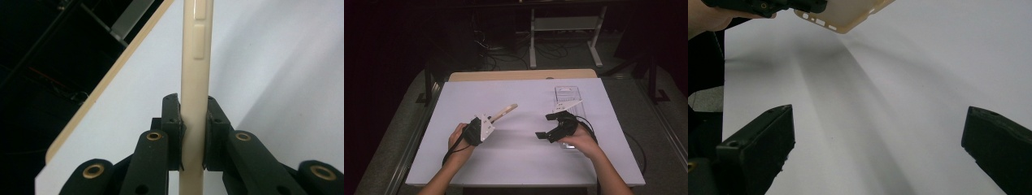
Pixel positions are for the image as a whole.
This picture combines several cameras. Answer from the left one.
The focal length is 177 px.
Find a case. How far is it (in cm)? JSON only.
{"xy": [196, 61], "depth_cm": 8.0}
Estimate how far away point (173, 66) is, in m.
0.293
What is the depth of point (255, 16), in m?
0.240
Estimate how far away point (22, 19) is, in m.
1.000
